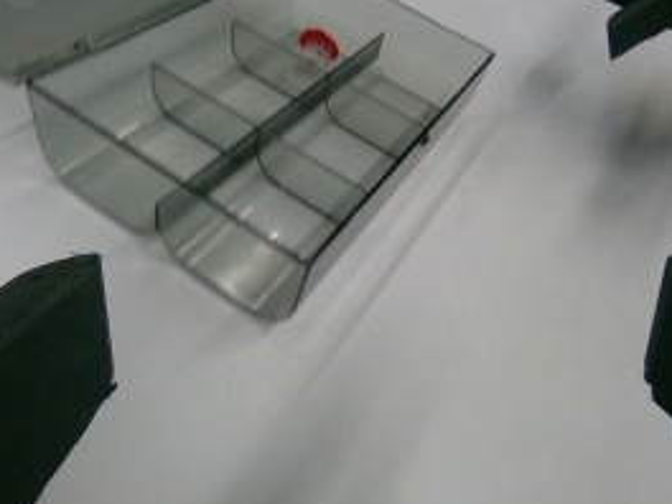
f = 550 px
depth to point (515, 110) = 34 cm
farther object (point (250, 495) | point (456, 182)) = Point (456, 182)
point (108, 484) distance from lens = 16 cm
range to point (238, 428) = 18 cm
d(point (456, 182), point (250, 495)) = 18 cm
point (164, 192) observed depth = 19 cm
